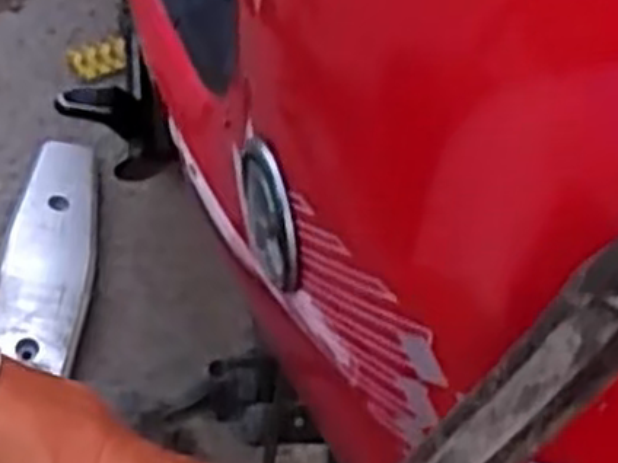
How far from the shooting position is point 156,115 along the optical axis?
707 mm

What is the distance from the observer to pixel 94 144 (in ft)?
3.198

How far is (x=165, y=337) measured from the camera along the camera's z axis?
0.875m

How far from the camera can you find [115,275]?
0.909 meters

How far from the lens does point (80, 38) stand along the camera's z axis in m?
1.068

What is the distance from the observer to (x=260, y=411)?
57.3 cm

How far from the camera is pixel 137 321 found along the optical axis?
0.893m

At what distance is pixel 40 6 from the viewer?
106.2 centimetres

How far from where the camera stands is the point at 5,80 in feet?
3.275
